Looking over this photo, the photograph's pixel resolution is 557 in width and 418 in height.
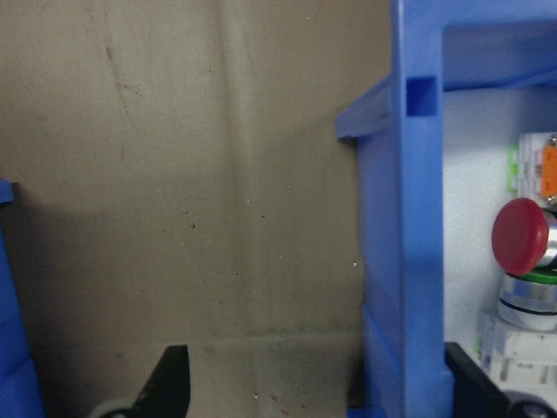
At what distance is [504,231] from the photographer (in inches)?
8.61

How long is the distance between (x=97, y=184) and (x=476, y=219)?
22.8 centimetres

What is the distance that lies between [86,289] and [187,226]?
0.078 meters

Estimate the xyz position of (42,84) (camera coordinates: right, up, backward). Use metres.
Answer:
(-0.142, 0.073, -0.238)

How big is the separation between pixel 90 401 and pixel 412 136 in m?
0.271

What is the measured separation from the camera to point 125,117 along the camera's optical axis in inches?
9.47

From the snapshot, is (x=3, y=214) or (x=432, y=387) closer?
(x=432, y=387)

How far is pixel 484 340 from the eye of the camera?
0.229 m

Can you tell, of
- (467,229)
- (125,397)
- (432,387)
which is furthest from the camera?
(125,397)

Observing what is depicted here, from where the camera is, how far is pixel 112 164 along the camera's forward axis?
245 millimetres

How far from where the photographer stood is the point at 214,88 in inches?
9.36

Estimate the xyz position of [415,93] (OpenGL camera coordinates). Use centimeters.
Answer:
(3.7, 3.1, -11.0)

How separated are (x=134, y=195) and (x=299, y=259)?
0.110 meters

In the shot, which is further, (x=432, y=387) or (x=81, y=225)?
(x=81, y=225)

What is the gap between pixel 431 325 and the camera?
121mm

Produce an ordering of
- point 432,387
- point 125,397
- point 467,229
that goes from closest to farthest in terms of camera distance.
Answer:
1. point 432,387
2. point 467,229
3. point 125,397

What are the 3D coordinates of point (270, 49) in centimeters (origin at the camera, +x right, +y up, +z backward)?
(-0.7, 9.3, -23.4)

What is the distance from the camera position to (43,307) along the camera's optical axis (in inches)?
10.17

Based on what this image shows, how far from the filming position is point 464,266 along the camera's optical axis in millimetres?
240

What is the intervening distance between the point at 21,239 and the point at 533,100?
0.315 m

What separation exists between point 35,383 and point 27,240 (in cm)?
9.4

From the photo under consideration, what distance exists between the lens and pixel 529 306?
8.12 inches
